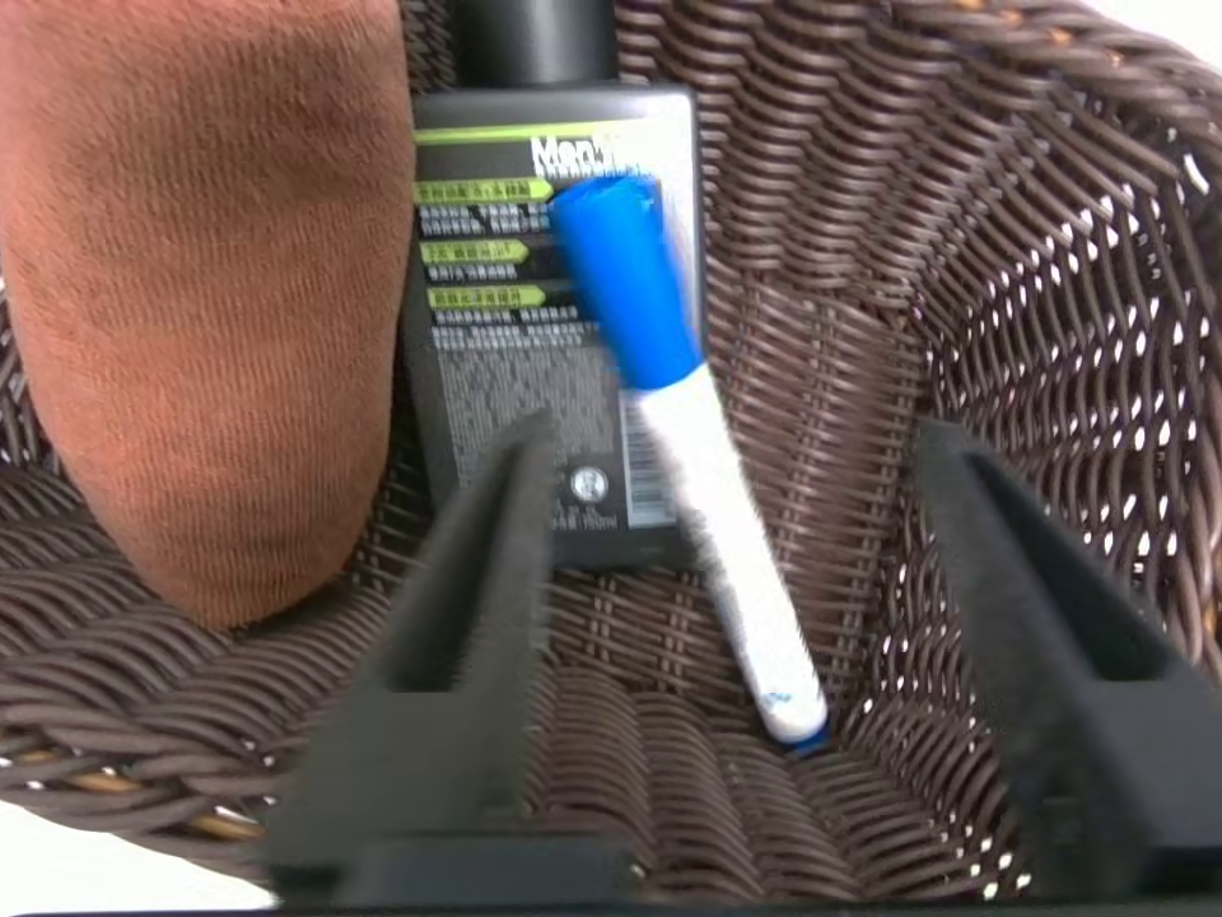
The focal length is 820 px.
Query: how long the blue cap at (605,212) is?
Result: 4.2 cm
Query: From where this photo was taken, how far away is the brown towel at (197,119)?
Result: 10.6 cm
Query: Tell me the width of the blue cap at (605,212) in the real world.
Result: 1.9 cm
